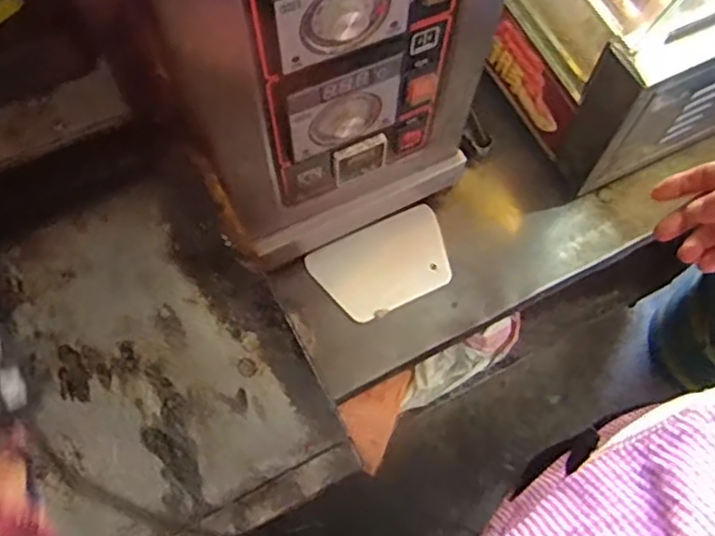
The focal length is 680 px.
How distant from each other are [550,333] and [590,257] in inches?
20.96

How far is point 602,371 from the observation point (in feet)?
4.689

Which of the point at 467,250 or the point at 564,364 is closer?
the point at 467,250

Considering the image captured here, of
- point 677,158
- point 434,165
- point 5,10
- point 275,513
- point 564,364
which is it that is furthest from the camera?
point 564,364

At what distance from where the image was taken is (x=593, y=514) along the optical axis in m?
0.303

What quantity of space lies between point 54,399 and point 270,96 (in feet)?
0.793

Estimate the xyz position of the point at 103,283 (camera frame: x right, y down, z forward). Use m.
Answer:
(-0.170, 0.010, 0.464)

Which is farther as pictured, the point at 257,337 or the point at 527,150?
the point at 527,150

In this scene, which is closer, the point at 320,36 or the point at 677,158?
the point at 320,36

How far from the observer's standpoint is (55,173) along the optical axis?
50.1 cm

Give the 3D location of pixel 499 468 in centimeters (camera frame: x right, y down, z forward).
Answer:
(28.2, 39.6, 134.1)

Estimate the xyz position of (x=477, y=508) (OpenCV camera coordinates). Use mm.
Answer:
(232, 464, 1311)

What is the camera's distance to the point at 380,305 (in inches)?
27.98

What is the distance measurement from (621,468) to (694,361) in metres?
1.168

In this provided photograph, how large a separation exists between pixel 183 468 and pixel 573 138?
50.7cm

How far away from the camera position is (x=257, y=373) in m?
0.442

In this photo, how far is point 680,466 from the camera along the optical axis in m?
0.293

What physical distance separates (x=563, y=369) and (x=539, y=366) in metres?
0.055

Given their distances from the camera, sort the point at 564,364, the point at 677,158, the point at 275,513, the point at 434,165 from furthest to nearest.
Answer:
the point at 564,364
the point at 677,158
the point at 434,165
the point at 275,513

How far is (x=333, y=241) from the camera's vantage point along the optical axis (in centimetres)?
71.8

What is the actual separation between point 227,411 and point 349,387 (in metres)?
0.260

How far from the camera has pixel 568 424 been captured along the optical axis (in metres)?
1.403

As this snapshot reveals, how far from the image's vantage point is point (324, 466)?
42.1 cm
